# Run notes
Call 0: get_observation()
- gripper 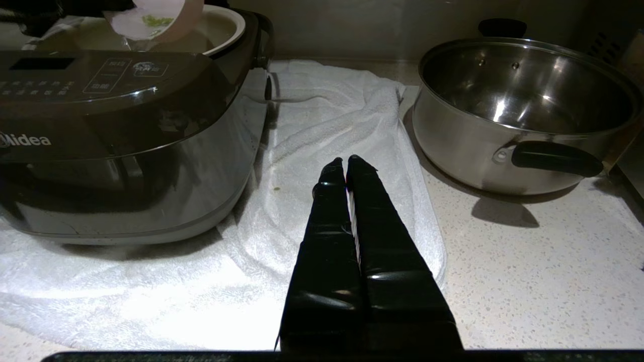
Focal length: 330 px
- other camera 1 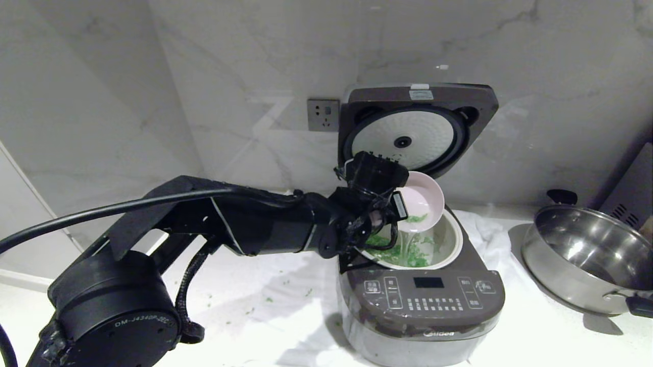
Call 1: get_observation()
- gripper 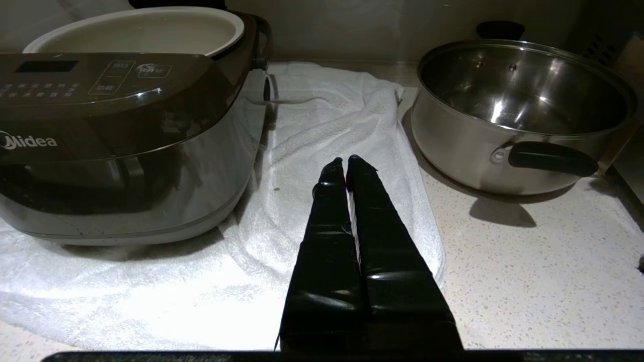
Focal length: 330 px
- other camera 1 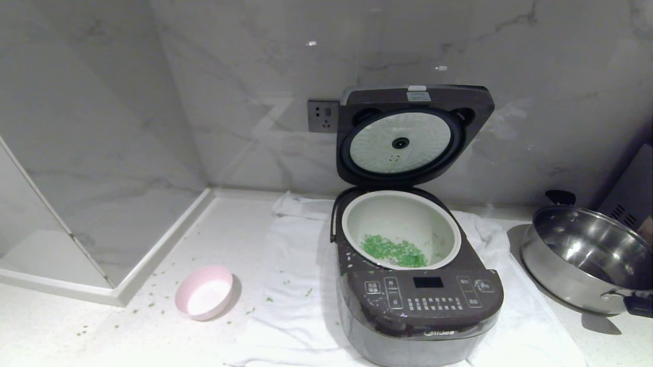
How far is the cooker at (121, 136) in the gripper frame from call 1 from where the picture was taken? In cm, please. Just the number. 23.0
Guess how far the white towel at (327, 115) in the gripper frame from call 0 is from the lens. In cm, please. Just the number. 51.0
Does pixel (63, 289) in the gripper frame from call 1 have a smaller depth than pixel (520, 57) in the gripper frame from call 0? yep
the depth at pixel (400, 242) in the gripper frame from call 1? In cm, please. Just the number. 8.7
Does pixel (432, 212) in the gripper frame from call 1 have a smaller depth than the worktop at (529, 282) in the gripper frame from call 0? nope
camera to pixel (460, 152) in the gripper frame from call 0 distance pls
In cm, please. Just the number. 37.4
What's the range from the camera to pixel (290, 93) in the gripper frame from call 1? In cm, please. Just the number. 55.5
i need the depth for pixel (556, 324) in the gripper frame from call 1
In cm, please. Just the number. 30.4
